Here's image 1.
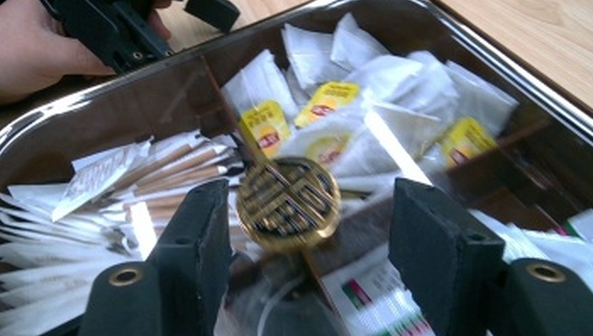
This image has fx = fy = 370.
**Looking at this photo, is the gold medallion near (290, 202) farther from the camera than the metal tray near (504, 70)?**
no

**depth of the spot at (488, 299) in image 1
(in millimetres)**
The depth is 72 mm.

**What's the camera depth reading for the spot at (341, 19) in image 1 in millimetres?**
That's 225 mm.

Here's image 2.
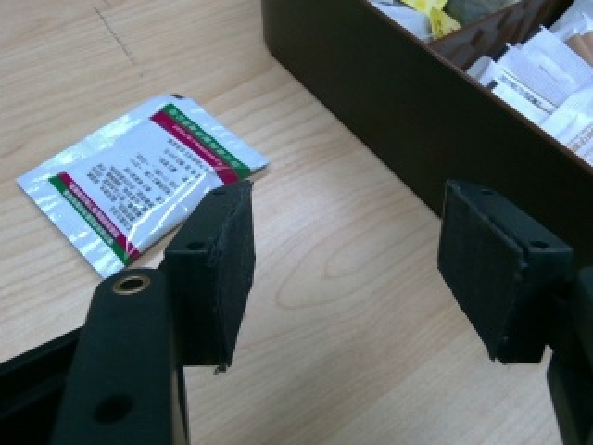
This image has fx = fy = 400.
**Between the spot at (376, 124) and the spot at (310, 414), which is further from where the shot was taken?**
Farther: the spot at (376, 124)

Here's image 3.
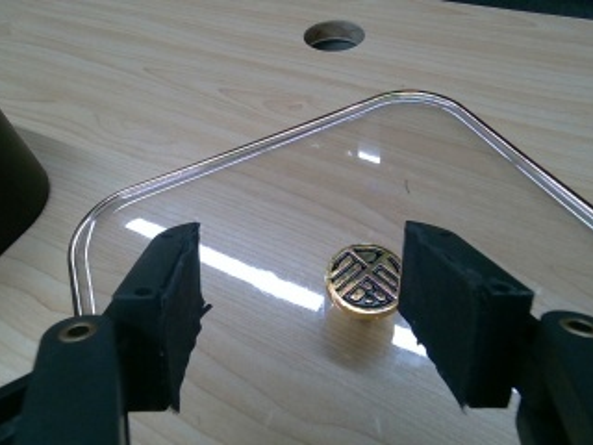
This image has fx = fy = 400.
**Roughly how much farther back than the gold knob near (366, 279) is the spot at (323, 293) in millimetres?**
Around 29 mm deeper.

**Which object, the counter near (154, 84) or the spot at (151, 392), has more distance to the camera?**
The counter near (154, 84), it's more distant.

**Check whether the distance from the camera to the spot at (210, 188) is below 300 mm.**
yes

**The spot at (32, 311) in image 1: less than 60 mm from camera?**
no

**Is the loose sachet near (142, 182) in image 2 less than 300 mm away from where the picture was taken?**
yes

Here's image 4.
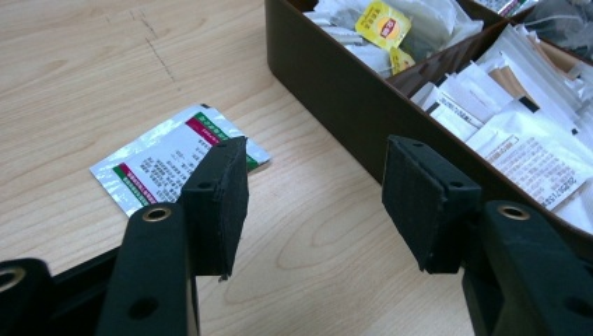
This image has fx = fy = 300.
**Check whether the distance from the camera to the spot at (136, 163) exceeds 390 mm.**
no

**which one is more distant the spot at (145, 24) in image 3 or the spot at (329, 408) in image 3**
The spot at (145, 24) in image 3 is further.

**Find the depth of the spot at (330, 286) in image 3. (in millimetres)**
162 mm or so.

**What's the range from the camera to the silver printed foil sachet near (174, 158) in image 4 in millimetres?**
181 mm or so.

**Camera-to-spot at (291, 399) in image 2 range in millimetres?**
It's about 132 mm away.

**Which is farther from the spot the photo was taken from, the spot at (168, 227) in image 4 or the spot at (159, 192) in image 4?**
I'd go with the spot at (159, 192) in image 4.

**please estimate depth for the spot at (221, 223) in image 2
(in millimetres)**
Maybe 85 mm.

